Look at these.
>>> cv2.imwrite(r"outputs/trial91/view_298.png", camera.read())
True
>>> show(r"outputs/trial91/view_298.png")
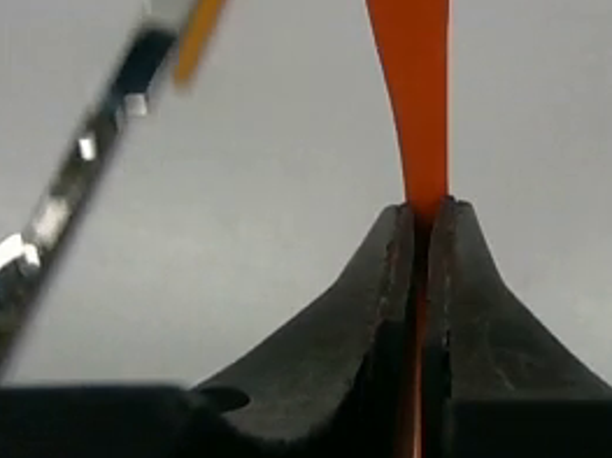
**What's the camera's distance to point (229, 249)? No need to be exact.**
36 centimeters

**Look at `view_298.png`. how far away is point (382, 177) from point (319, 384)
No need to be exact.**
28 centimeters

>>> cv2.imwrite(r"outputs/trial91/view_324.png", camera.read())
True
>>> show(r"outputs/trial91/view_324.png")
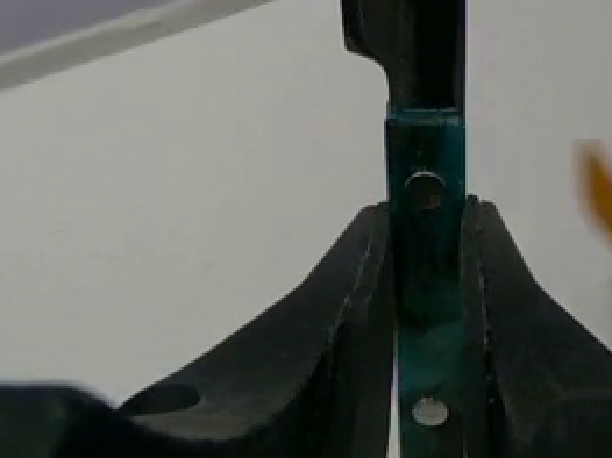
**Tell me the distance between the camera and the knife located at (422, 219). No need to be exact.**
13 centimeters

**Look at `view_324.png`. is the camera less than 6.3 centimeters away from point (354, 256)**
No

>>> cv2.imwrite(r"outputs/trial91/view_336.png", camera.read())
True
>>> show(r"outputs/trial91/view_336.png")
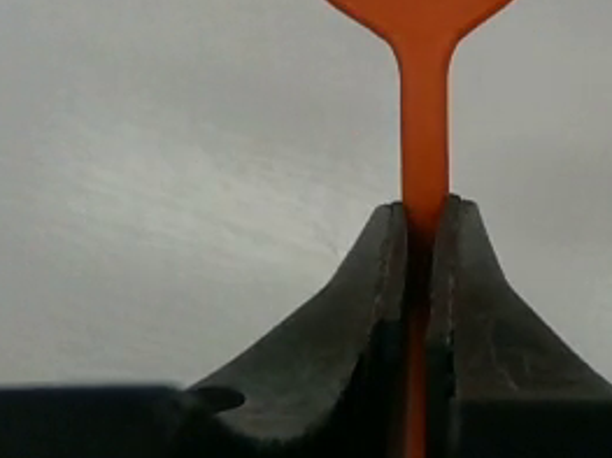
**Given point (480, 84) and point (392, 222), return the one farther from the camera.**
Point (480, 84)

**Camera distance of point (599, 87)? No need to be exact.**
26 centimeters

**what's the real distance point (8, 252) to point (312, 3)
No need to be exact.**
12 centimeters

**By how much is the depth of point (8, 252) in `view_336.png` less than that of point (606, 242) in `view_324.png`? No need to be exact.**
15 centimeters

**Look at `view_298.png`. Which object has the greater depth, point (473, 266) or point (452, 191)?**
Point (452, 191)

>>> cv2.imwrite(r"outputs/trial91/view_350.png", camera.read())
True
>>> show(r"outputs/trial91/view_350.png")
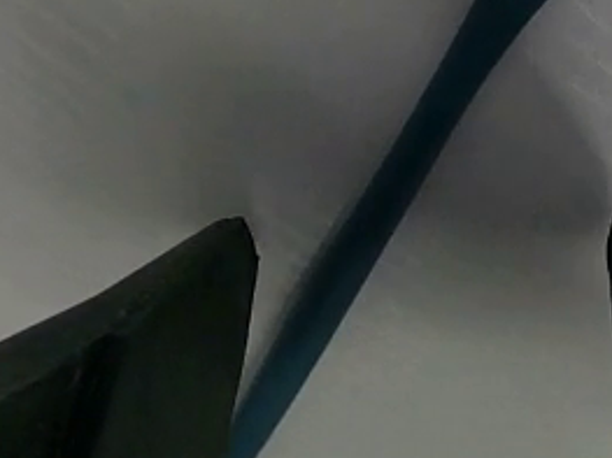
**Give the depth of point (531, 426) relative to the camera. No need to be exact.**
18 centimeters

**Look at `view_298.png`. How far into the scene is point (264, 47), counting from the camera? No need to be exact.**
37 centimeters

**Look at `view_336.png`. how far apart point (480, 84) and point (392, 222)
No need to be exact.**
15 centimeters

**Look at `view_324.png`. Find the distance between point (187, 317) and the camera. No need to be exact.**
51 centimeters

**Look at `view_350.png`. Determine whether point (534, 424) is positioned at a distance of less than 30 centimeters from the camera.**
Yes

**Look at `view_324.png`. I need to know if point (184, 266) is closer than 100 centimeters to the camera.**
Yes

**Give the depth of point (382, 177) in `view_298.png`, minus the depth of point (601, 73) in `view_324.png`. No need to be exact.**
-14 centimeters

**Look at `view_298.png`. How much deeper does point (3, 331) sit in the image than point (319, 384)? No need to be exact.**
29 centimeters

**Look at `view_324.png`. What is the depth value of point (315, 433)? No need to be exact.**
7 centimeters

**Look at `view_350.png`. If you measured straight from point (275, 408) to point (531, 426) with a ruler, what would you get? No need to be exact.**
5 centimeters

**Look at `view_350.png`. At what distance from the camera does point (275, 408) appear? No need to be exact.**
18 centimeters

